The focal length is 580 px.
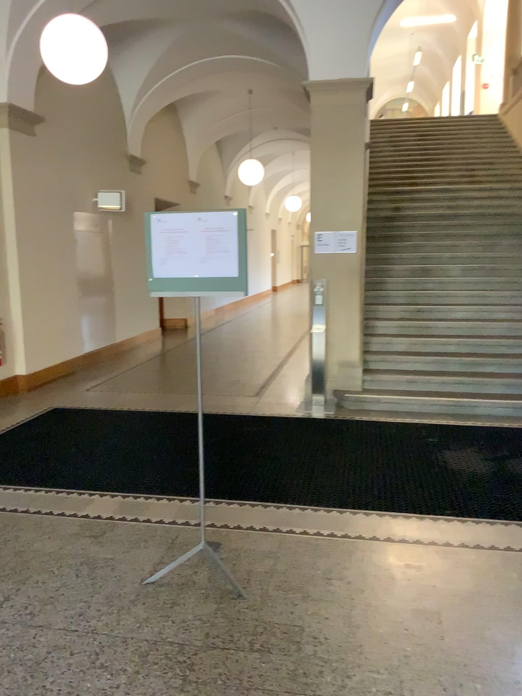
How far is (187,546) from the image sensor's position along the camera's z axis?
319cm

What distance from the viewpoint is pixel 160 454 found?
4.63 meters

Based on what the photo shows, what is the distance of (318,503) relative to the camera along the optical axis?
3.73 metres

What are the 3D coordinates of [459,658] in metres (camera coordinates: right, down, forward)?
(0.79, 1.26, 2.31)

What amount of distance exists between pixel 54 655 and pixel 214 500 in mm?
1548

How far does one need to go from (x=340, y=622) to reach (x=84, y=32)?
4.31m

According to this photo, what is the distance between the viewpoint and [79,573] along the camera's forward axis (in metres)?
2.93

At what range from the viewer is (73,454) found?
4637mm

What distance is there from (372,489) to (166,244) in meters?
2.23

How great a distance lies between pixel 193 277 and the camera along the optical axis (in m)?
2.73

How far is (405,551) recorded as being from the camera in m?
3.12

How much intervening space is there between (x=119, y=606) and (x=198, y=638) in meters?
0.45

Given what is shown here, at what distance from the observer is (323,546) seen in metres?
3.19

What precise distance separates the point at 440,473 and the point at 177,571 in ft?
7.00

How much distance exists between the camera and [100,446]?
4.82 meters

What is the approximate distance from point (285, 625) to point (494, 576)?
1115mm

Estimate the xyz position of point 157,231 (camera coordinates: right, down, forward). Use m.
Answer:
(-0.48, -0.52, 2.75)

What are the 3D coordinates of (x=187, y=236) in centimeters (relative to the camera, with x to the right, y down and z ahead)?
(-34, -49, 272)
